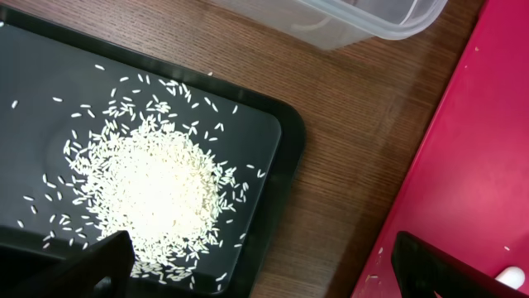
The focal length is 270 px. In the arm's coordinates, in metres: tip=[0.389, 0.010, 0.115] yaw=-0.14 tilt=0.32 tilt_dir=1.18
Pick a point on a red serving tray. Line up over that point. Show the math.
Red serving tray: pixel (461, 205)
Where the gripper would land: (251, 169)
Error right in the picture: about 0.191 m
Error up in the picture: about -0.037 m
Picture right, in the arm's axes = (cos(yaw), sin(yaw)) = (cos(-0.14), sin(-0.14)) = (0.990, -0.140)
Picture up, in the arm's axes = (-sin(yaw), cos(yaw)) = (0.140, 0.990)
Move = error right * picture right + error up * picture up = 0.191 * (0.990, -0.140) + (-0.037) * (0.140, 0.990) = (0.184, -0.063) m
New position = tip + move = (0.389, 0.010) + (0.184, -0.063) = (0.573, -0.053) m
Distance to move = sqrt(0.184^2 + (-0.063)^2) = 0.194 m
Lined up already (within 0.02 m)? 0.194 >= 0.02, so no
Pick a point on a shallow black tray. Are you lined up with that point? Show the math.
Shallow black tray: pixel (15, 239)
Where the gripper would land: (251, 169)
Error right in the picture: about -0.187 m
Error up in the picture: about -0.055 m
Picture right, in the arm's axes = (cos(yaw), sin(yaw)) = (cos(-0.14), sin(-0.14)) = (0.990, -0.140)
Picture up, in the arm's axes = (-sin(yaw), cos(yaw)) = (0.140, 0.990)
Move = error right * picture right + error up * picture up = -0.187 * (0.990, -0.140) + (-0.055) * (0.140, 0.990) = (-0.193, -0.028) m
New position = tip + move = (0.389, 0.010) + (-0.193, -0.028) = (0.196, -0.018) m
Distance to move = sqrt((-0.193)^2 + (-0.028)^2) = 0.195 m
Lined up (within 0.02 m)? 0.195 >= 0.02, so no
